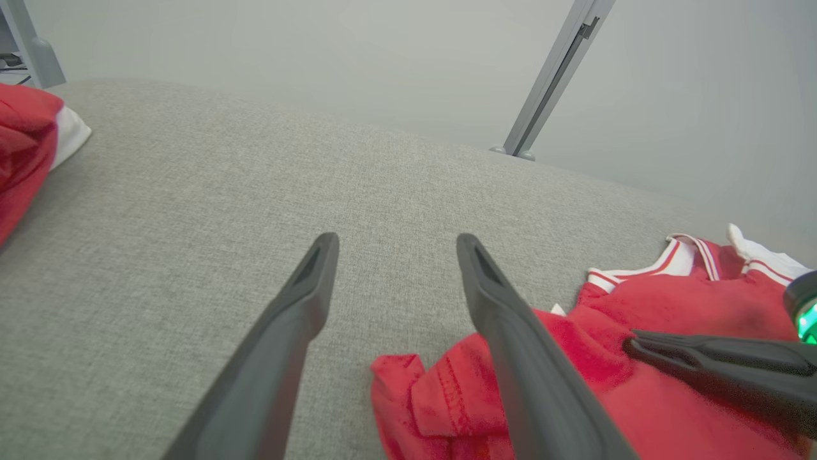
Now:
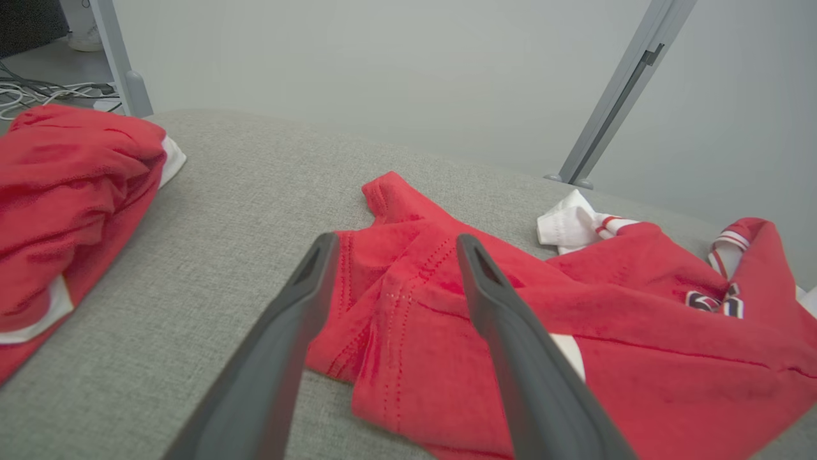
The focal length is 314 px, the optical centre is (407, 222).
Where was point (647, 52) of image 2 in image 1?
[584, 25]
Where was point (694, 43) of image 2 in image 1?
[628, 17]
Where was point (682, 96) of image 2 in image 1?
[616, 69]
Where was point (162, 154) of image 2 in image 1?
[51, 126]
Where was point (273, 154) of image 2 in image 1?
[194, 125]
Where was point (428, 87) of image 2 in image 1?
[372, 57]
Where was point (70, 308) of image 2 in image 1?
out of view
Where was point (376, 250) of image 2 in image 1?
moved
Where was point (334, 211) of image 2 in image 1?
[260, 184]
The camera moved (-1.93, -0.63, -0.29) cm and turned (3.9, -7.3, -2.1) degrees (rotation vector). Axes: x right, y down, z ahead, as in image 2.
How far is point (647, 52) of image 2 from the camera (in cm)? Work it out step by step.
Match in image 1: (584, 25)
Lens distortion: too large to triangulate
Estimated depth ≈ 50.2 cm
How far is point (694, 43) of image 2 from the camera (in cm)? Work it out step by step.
Match in image 1: (628, 17)
Lens distortion: too large to triangulate
Estimated depth ≈ 47.7 cm
